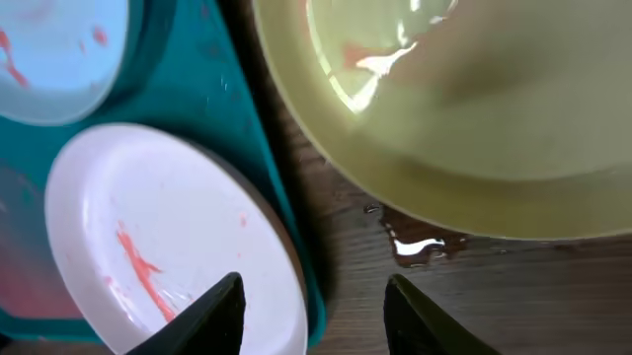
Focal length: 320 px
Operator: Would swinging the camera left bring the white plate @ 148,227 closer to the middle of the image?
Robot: Yes.
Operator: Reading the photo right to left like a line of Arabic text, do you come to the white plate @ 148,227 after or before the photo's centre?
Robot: After.
